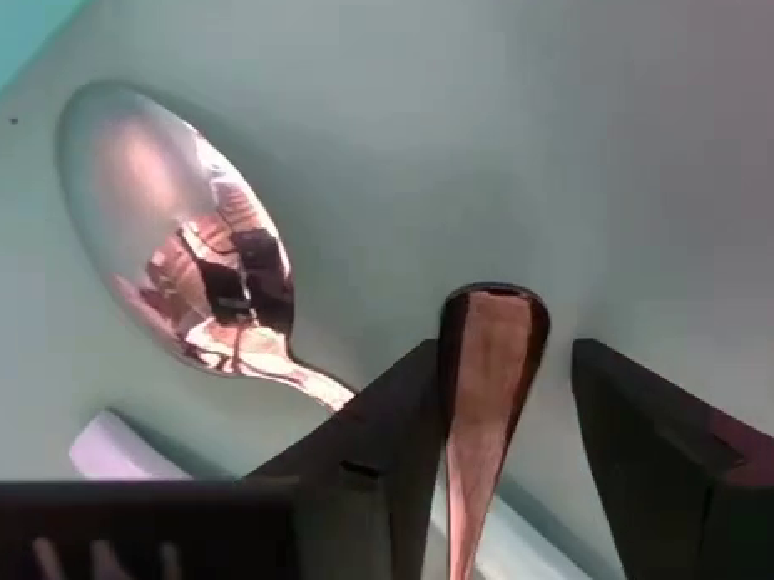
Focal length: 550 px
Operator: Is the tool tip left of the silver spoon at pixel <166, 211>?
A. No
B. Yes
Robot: A
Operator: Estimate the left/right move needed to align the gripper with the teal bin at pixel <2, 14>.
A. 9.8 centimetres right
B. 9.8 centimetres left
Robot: B
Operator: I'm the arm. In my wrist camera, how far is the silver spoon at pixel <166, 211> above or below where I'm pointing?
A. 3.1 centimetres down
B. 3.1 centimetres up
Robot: B
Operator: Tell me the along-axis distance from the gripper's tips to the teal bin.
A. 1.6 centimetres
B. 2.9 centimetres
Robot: A
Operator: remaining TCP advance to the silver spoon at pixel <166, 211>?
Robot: 0.9 centimetres
